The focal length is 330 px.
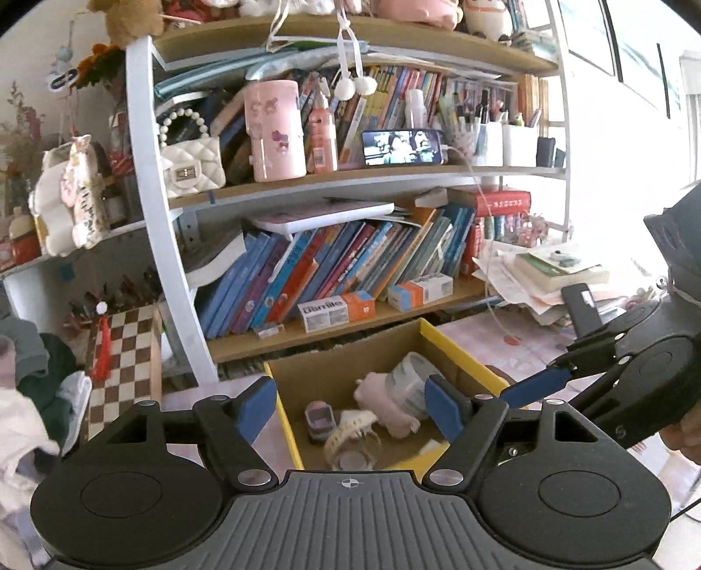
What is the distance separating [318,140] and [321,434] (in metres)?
0.451

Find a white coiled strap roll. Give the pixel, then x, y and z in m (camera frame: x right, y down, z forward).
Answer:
[348, 434], at (-0.003, 0.142, 0.333)

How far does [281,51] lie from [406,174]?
0.314 m

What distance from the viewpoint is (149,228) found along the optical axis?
16.60 inches

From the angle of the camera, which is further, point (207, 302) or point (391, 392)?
point (207, 302)

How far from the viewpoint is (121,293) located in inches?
24.32

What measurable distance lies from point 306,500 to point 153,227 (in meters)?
0.498

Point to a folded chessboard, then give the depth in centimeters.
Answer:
(123,351), 45.3 centimeters

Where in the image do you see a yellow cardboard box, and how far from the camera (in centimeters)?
(456, 351), 40.4 centimeters

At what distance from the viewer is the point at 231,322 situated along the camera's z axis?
2.030ft

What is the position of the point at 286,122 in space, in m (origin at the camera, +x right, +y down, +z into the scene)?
(-0.099, -0.271, 0.433)

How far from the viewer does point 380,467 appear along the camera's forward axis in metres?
0.373

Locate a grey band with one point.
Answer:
[407, 386]

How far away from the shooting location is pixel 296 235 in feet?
1.975

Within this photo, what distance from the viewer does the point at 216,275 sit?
534 mm

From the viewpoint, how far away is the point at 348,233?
0.639 meters

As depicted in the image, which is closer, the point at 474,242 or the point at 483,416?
the point at 483,416

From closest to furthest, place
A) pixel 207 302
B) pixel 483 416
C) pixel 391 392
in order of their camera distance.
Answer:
pixel 483 416
pixel 391 392
pixel 207 302

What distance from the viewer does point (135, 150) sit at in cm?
36.8

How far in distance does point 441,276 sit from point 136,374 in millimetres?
644

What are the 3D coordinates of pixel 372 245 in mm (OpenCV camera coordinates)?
(43, -116, 662)
